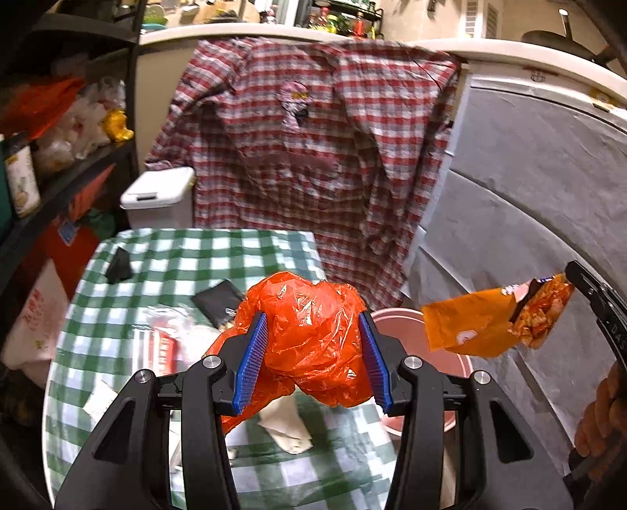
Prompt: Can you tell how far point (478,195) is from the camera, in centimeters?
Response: 36.5

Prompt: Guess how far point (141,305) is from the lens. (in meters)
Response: 0.299

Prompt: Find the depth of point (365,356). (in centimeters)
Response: 9.9

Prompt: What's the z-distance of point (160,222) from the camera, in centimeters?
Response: 55.8

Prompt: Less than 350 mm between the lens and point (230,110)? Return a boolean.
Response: false

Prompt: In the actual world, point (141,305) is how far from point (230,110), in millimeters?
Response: 576

